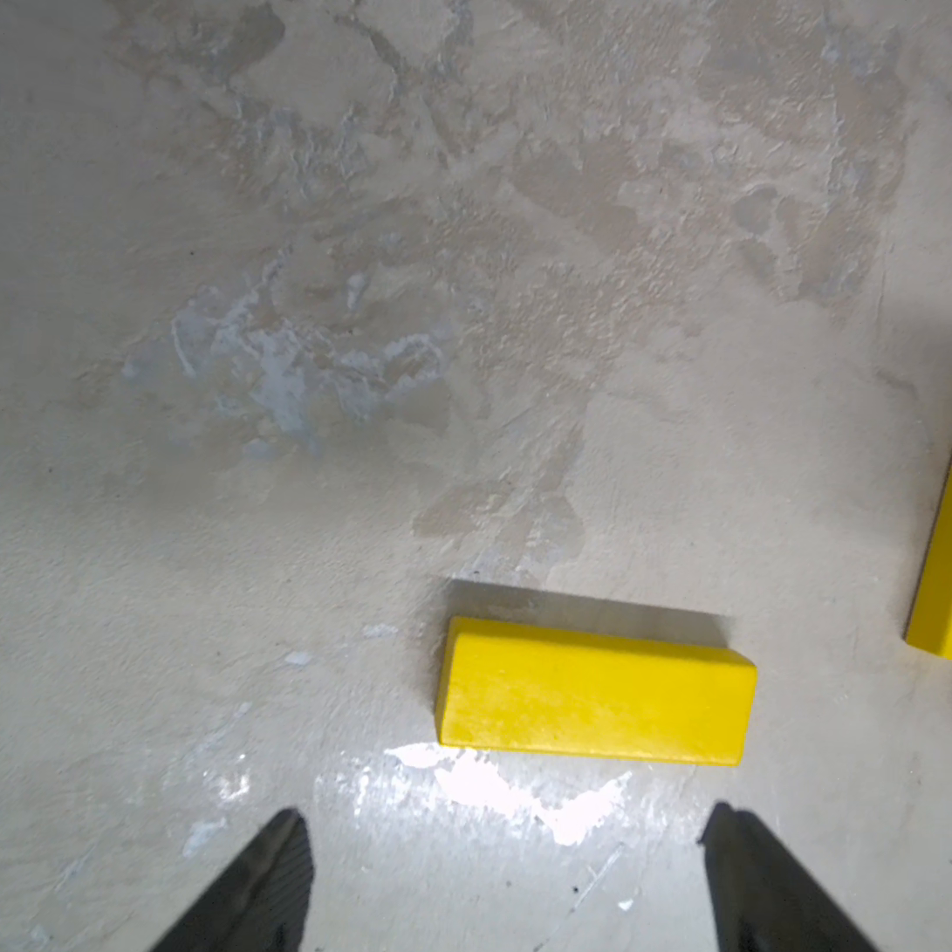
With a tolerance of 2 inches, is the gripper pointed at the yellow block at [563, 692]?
yes
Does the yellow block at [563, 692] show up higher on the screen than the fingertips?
yes
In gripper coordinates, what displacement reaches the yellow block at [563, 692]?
right by 0.4 inches, then down by 1.1 inches, then forward by 2.4 inches
